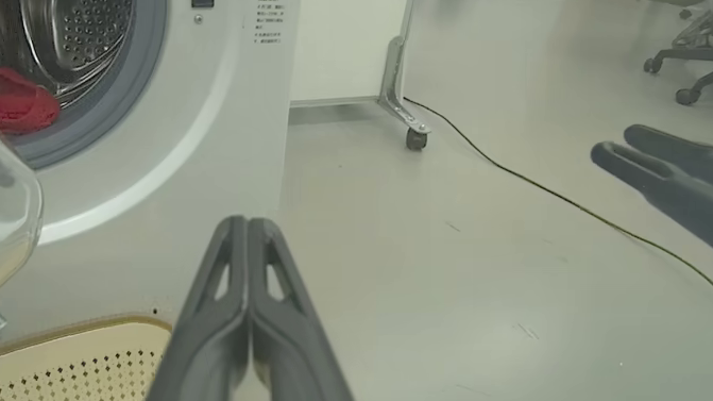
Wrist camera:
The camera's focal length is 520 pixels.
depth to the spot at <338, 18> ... 118 centimeters
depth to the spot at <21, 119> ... 43 centimeters
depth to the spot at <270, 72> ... 47 centimeters
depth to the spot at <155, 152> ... 48 centimeters
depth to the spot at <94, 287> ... 52 centimeters
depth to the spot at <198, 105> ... 47 centimeters
